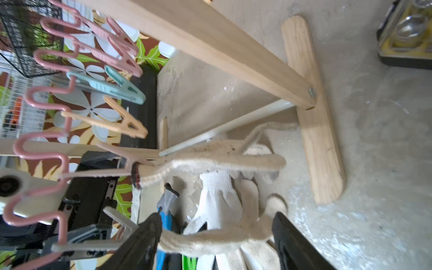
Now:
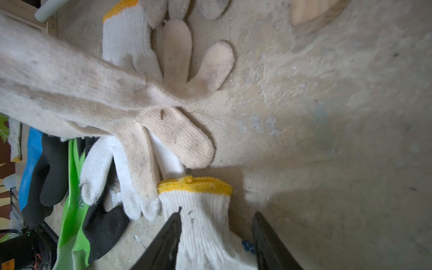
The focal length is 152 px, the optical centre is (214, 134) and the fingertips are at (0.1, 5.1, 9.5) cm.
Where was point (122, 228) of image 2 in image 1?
out of view
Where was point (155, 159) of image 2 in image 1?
[246, 265]
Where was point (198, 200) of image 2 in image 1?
out of view
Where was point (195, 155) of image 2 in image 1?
[273, 267]
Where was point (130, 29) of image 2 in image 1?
[219, 176]
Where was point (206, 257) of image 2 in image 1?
out of view
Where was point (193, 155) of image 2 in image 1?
[272, 266]
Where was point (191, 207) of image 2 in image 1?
out of view
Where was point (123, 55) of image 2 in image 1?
[216, 190]
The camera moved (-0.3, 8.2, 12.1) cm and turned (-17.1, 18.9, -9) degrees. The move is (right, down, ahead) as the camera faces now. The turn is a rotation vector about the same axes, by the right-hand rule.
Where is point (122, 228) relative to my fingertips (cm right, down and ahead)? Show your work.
In image 1: out of view, so can't triangulate
Estimated depth ≈ 17.1 cm
Right of the camera ≈ -10.5 cm
Down from the camera ≈ 9.9 cm
From the fingertips = (right, down, depth) − fingertips = (-10.5, 9.9, 17.1) − (0.1, 5.1, 9.5) = (-10.6, 4.8, 7.6) cm
Would the fingertips close on that exact spot? no
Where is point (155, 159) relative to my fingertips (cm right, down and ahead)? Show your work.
In image 1: (246, 265)
Lens distortion: small, but non-square pixels can throw off triangulation
Estimated depth ≈ 14.1 cm
Right of the camera = (x − centre x) × depth ÷ focal length = (155 − 214) × 14.1 ÷ 152 = -5.5 cm
Down from the camera = (y − centre y) × depth ÷ focal length = (159 − 134) × 14.1 ÷ 152 = 2.3 cm
From the fingertips = (right, down, depth) − fingertips = (-5.5, 2.3, 14.1) − (0.1, 5.1, 9.5) = (-5.6, -2.8, 4.6) cm
Would the fingertips close on that exact spot? no
